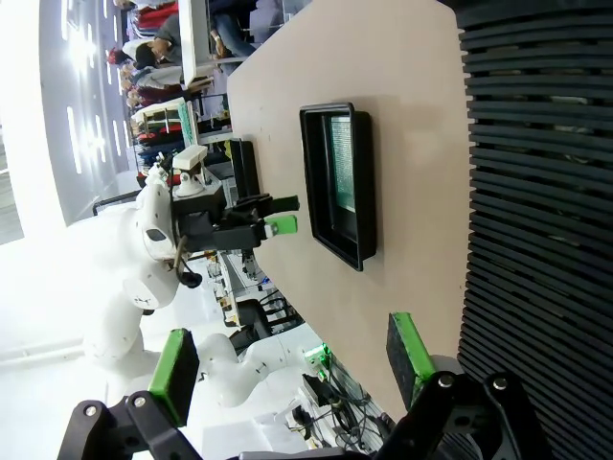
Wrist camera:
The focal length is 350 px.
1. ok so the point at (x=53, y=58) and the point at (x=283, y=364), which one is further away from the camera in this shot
The point at (x=53, y=58)
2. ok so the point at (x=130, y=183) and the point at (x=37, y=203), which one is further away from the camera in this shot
The point at (x=130, y=183)
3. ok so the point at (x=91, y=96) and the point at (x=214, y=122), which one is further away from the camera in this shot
The point at (x=91, y=96)
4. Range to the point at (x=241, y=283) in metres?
3.16 m
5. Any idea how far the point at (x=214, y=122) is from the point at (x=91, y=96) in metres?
4.38 m
